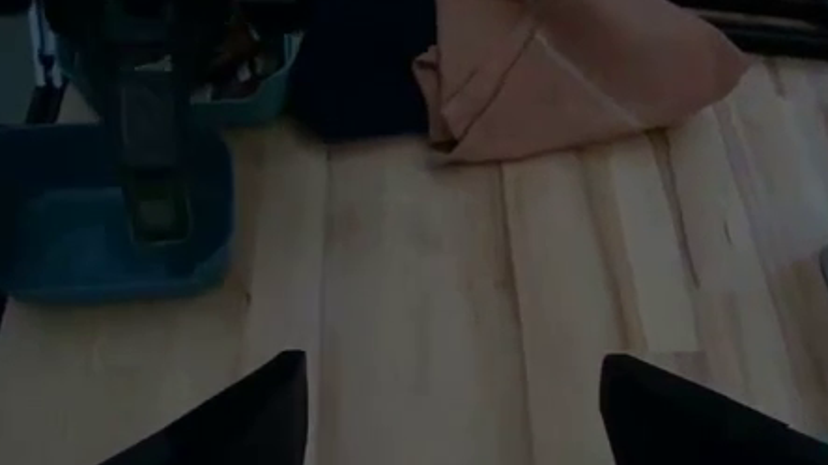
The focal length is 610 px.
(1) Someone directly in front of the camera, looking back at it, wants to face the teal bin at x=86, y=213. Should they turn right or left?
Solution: Right.
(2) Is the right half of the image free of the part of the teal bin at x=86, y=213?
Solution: Yes.
